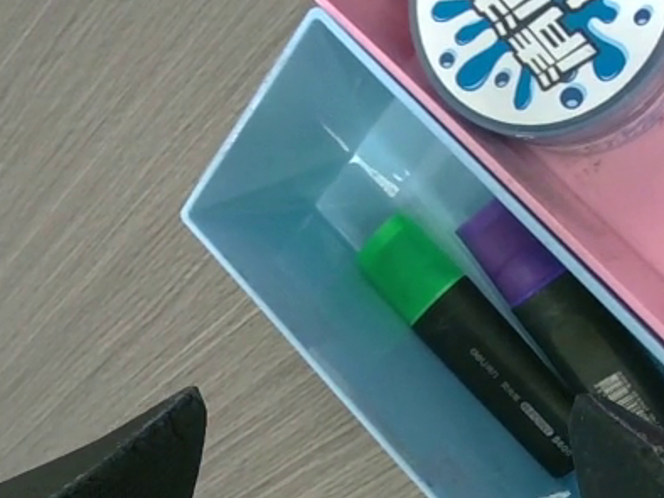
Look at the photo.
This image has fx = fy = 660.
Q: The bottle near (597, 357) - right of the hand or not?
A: Yep.
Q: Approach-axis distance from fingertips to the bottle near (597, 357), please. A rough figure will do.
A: 0.04 m.
